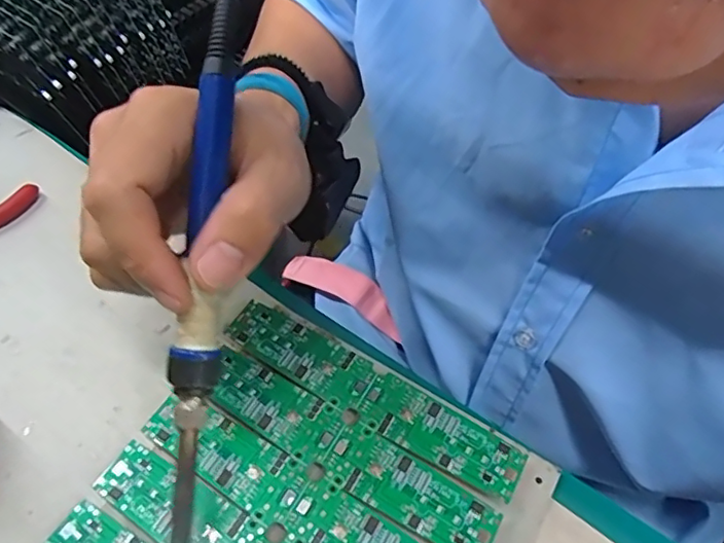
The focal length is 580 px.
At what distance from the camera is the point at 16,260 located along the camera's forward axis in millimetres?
311

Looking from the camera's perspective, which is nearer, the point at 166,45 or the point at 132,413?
the point at 132,413

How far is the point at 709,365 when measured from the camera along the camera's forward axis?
0.301 meters

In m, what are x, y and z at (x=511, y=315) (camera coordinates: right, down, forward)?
(0.090, 0.026, 0.359)

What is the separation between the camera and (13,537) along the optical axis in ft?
0.759

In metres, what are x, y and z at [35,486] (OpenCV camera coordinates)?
(-0.141, 0.093, 0.244)

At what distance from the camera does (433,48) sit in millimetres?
299

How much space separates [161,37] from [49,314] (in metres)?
0.464

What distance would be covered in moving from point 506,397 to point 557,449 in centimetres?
5.5

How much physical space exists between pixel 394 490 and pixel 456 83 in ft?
0.655

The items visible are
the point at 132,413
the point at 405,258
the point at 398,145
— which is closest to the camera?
the point at 132,413

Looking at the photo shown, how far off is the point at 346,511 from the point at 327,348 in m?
0.076

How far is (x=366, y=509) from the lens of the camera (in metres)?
0.242

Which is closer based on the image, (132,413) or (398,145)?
(132,413)

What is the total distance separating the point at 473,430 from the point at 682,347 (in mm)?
126

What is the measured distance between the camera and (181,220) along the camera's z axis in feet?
0.668

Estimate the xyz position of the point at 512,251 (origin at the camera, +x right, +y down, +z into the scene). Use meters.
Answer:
(0.087, -0.012, 0.344)

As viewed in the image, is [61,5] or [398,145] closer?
[398,145]

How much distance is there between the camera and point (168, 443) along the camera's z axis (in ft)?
0.822

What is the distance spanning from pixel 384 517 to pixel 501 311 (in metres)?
0.163

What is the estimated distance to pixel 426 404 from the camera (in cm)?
27.1

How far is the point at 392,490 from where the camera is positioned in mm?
248

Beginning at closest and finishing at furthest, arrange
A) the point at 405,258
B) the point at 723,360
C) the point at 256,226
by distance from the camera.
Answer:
the point at 256,226 < the point at 723,360 < the point at 405,258
